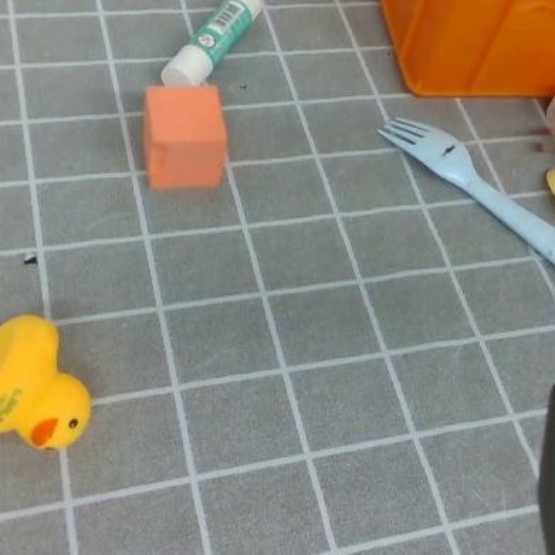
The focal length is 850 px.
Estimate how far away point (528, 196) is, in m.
0.473
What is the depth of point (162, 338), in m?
0.386
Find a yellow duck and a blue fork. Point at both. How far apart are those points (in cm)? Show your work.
Yellow duck: pixel (14, 388), depth ≈ 32.1 cm
Blue fork: pixel (436, 149), depth ≈ 46.7 cm
Gap in the image plane ≈ 21.0 cm
Depth gap = 46.7 − 32.1 = 14.6 cm
Total distance = √(gap in the image plane² + depth gap²) = √(21.0² + 14.6²) = 25.6 cm
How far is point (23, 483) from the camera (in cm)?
34.0
